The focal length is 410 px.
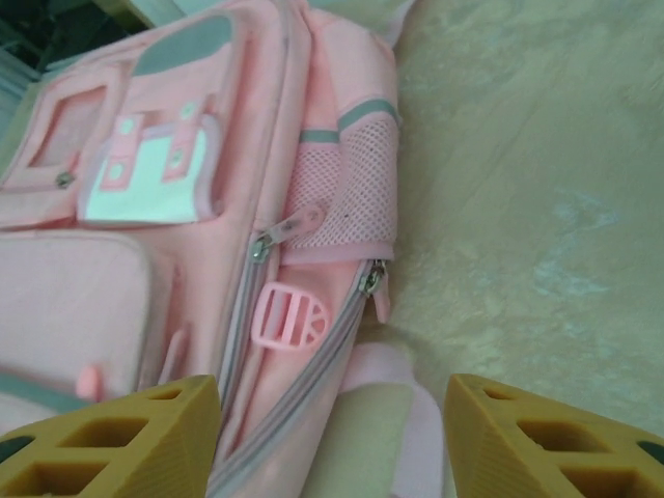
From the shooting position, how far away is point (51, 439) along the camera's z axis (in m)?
0.065

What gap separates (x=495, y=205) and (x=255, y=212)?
0.442ft

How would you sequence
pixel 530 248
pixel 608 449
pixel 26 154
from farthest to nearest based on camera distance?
1. pixel 26 154
2. pixel 530 248
3. pixel 608 449

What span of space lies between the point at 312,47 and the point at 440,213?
0.463 ft

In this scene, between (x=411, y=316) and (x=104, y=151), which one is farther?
(x=104, y=151)

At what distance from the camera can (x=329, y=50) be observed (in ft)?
0.863

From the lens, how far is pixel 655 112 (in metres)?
0.208

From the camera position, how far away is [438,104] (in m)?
0.271

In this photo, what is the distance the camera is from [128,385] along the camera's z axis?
19.9 centimetres

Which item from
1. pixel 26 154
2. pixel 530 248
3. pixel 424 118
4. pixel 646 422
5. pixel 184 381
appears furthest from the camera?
pixel 26 154

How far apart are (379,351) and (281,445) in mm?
74

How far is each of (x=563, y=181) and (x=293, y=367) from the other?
0.567ft

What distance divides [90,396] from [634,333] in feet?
0.864

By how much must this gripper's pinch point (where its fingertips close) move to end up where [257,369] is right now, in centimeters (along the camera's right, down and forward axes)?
(-3.7, 2.9, 11.4)

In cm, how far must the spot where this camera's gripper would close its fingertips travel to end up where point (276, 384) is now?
11.9

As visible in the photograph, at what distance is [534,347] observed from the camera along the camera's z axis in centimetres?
19.7

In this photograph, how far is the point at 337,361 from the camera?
0.648 ft

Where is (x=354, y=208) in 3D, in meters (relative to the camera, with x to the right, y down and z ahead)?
(0.013, -0.020, 0.213)

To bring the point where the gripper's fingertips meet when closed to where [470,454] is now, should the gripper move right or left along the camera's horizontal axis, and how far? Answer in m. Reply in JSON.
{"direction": "right", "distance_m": 0.026}

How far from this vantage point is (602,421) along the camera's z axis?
6.9 cm

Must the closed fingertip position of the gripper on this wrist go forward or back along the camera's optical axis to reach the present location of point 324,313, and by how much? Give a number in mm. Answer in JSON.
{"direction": "forward", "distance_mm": 111}

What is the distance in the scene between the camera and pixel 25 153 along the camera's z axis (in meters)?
0.361

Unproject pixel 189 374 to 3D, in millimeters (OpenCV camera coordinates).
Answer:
(-72, 65, 208)

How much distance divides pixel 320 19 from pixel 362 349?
219mm

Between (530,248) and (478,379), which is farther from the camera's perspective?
(530,248)

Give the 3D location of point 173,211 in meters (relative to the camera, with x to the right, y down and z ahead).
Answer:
(-0.091, -0.021, 0.238)

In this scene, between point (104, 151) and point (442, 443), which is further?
point (104, 151)
